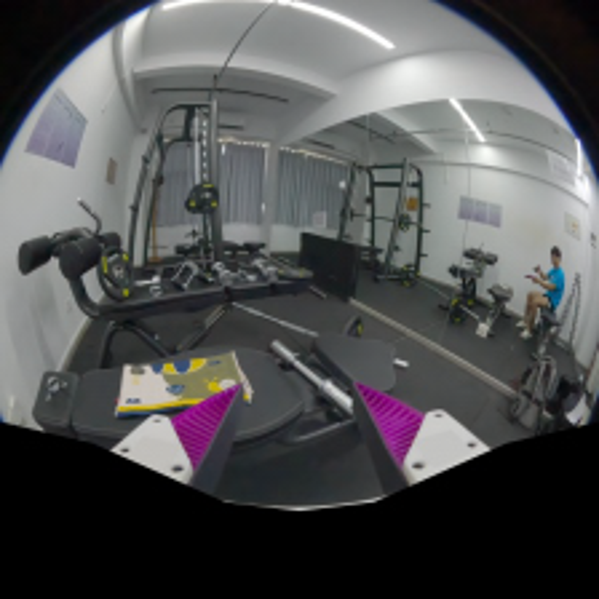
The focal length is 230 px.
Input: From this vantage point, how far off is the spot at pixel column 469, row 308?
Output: about 3.19 meters
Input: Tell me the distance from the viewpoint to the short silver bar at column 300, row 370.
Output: about 0.74 meters
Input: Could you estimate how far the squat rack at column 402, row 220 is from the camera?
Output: about 3.76 meters
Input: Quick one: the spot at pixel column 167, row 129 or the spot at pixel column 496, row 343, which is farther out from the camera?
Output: the spot at pixel column 167, row 129
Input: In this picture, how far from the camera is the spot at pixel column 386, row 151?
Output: about 5.04 meters
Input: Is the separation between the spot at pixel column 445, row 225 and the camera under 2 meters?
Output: no
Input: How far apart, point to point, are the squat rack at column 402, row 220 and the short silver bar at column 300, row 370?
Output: about 3.90 meters
